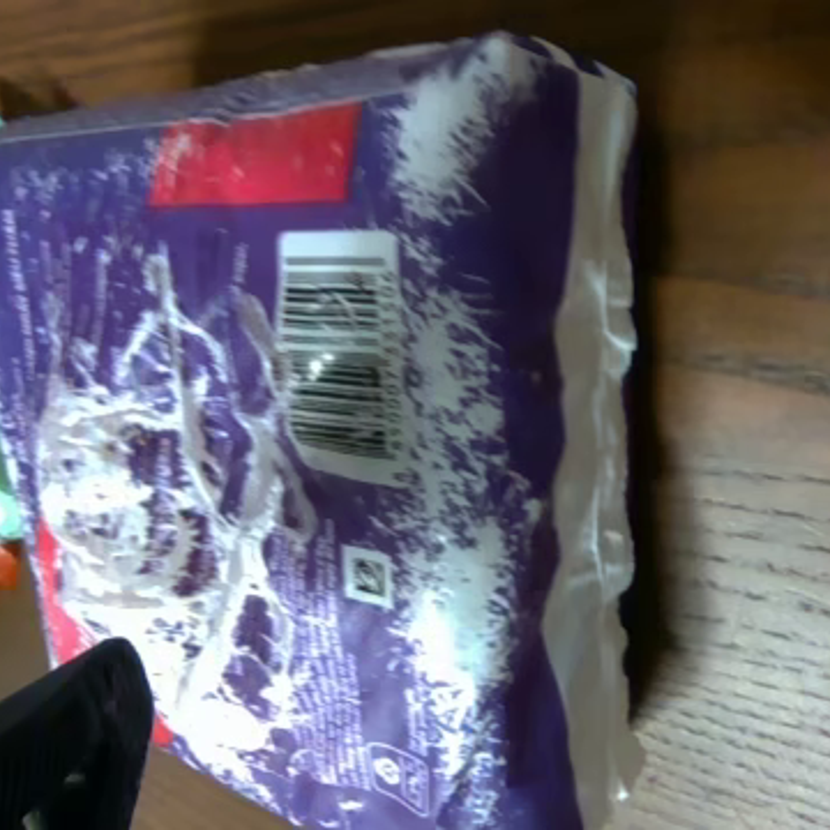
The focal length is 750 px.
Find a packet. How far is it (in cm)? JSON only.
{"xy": [296, 273], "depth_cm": 9.4}
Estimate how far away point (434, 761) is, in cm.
10.6
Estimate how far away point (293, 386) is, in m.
0.098
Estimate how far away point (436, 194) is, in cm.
8.5
